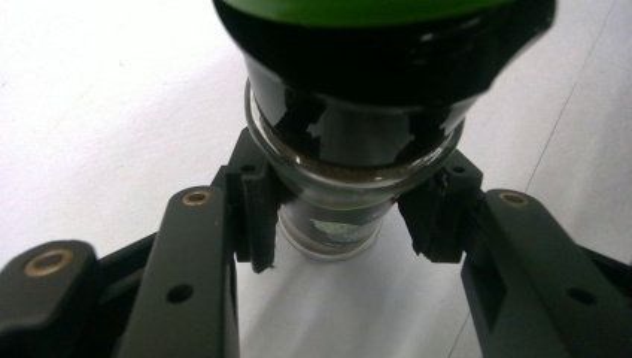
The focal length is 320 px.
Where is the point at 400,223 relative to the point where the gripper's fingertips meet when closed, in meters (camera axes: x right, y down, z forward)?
(0.029, 0.022, 0.024)

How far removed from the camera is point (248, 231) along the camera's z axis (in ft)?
0.225

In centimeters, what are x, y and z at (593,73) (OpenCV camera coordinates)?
(14.2, -5.4, 16.4)

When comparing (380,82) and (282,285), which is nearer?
(380,82)

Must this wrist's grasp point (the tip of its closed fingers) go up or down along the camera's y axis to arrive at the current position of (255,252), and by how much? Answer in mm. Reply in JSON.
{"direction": "down", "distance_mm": 21}

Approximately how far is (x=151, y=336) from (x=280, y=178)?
4.0 centimetres

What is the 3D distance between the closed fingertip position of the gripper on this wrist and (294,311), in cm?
5.5

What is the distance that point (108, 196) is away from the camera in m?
0.135

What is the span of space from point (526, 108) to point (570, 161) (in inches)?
1.23

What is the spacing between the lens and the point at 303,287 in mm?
121

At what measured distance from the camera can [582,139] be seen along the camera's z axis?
5.86 inches

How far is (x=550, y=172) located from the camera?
0.142 m

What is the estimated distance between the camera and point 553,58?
16.8 cm

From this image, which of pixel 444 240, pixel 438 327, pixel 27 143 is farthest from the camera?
pixel 27 143

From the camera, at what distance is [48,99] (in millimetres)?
154

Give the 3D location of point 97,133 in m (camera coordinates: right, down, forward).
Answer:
(-0.100, -0.021, 0.147)

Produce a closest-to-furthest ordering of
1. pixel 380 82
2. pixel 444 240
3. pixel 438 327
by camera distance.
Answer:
pixel 380 82 < pixel 444 240 < pixel 438 327

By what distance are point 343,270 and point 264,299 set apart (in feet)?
0.103

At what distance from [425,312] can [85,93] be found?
181 millimetres

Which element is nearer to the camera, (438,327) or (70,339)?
(70,339)

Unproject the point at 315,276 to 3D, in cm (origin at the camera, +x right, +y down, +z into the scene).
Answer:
(0.0, 3.7, 12.3)

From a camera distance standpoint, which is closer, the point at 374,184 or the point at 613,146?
the point at 374,184

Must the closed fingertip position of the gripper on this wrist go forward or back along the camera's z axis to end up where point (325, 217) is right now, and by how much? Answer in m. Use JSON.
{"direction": "back", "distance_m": 0.037}

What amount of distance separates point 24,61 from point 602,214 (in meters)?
0.279

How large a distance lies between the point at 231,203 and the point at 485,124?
5.19 inches

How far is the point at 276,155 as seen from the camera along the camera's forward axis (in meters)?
0.056

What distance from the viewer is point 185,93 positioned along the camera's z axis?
156 mm
